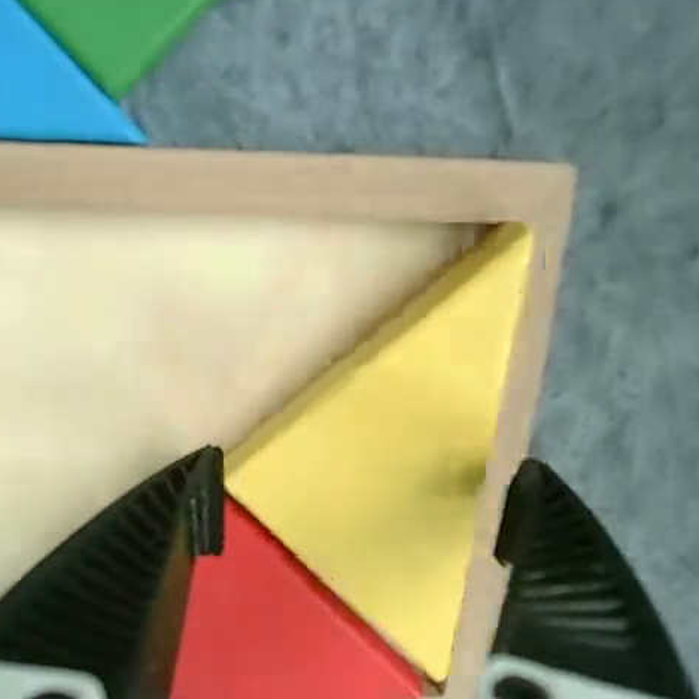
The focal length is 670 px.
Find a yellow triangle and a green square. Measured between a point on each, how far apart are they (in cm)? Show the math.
Yellow triangle: pixel (409, 432), depth ≈ 12.3 cm
Green square: pixel (118, 20), depth ≈ 9.9 cm
Gap in the image plane ≈ 8.0 cm
Depth gap = 12.3 - 9.9 = 2.4 cm
Distance = √(gap in the image plane² + depth gap²) = √(8.0² + 2.4²) = 8.4 cm
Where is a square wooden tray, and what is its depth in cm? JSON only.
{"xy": [187, 179], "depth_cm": 10.9}
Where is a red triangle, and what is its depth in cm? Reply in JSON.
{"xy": [260, 626], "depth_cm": 13.2}
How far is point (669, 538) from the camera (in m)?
0.148
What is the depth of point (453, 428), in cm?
12.3
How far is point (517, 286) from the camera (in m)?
0.115
